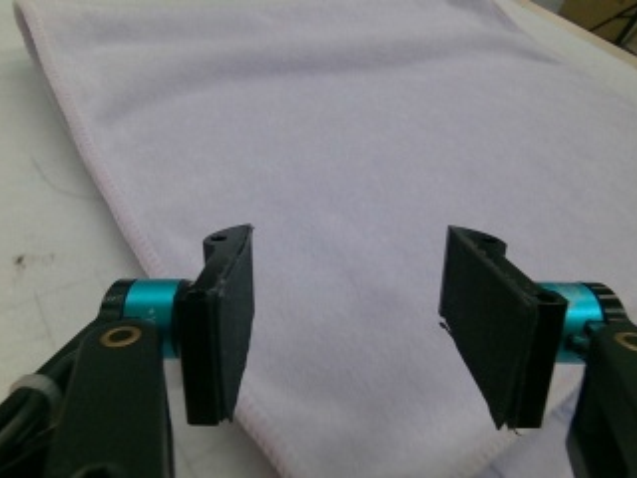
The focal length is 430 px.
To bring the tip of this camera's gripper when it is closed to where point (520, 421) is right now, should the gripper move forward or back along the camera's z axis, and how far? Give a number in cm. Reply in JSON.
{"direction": "back", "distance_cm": 3.9}

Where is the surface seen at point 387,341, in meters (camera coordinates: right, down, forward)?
(0.025, 0.037, 0.156)

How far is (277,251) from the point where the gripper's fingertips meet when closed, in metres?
0.063

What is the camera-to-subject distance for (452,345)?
16.1 cm

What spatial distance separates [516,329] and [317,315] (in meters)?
0.091

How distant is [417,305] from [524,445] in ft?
0.188

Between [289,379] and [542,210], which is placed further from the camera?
[542,210]

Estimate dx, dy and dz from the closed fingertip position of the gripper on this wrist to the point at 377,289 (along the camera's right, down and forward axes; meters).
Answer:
(0.016, 0.012, 0.057)

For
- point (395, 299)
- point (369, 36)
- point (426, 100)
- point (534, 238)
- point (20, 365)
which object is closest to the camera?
point (20, 365)

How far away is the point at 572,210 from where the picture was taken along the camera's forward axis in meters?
0.233

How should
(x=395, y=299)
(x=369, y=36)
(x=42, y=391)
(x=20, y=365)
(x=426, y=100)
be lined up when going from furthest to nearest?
1. (x=369, y=36)
2. (x=426, y=100)
3. (x=395, y=299)
4. (x=20, y=365)
5. (x=42, y=391)

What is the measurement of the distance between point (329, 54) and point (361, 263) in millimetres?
177

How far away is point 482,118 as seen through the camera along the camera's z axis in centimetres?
27.7

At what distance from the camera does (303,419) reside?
132 mm

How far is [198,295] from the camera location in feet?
0.236

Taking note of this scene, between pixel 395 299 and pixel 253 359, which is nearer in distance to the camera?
pixel 253 359

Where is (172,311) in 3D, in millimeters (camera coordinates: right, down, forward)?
(-25, 13, 74)

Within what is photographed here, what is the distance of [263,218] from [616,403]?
14.2cm

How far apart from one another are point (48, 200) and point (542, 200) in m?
0.235

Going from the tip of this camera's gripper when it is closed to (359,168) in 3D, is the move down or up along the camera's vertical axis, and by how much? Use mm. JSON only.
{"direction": "up", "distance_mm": 43}

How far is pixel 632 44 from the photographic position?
95.32 inches

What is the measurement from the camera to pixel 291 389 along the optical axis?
0.137 metres

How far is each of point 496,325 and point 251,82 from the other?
0.214 m

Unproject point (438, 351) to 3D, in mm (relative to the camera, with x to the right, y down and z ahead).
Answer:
(44, 41, 158)

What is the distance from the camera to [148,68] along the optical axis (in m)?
0.238

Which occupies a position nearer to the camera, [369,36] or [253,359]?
[253,359]

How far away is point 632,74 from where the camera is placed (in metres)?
0.385
